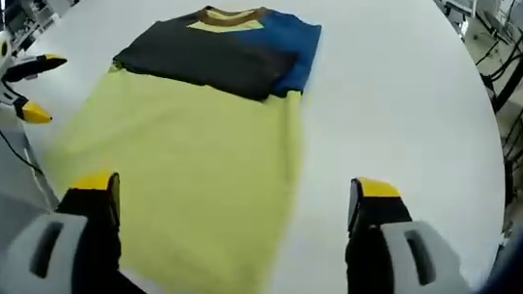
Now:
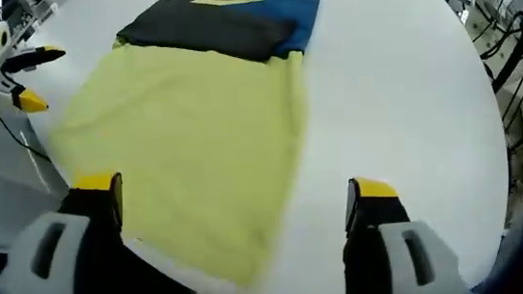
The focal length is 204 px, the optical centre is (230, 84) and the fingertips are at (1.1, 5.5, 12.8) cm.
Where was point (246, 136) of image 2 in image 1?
[241, 180]
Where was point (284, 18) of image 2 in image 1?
[283, 50]
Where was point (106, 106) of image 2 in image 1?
[103, 134]
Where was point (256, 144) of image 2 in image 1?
[250, 188]
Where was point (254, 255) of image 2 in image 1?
[247, 287]
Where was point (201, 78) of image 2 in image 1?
[196, 115]
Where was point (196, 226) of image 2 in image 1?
[190, 260]
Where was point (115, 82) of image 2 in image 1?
[111, 110]
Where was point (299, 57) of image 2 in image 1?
[298, 96]
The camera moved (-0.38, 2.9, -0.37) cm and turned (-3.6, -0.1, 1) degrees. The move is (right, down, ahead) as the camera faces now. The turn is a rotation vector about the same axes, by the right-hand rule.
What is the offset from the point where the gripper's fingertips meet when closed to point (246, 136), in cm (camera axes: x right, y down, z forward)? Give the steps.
Match in image 1: (241, 180)
Lens distortion: too large to triangulate
Depth by eye ≈ 17.9 cm
Right of the camera ≈ 1.5 cm
Down from the camera ≈ 4.7 cm
Offset = (right, down, depth) − fingertips = (1.5, 4.7, 17.9) − (1.1, 5.5, 12.8) = (0.4, -0.8, 5.1) cm
Would the fingertips close on that exact spot? no
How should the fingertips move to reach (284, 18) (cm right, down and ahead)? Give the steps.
Match in image 1: (283, 50)
Lens distortion: too large to triangulate
Depth by eye ≈ 27.4 cm
Right of the camera ≈ 7.7 cm
Down from the camera ≈ -9.4 cm
Offset = (right, down, depth) − fingertips = (7.7, -9.4, 27.4) − (1.1, 5.5, 12.8) = (6.6, -14.9, 14.6) cm
Would the fingertips close on that exact spot? no
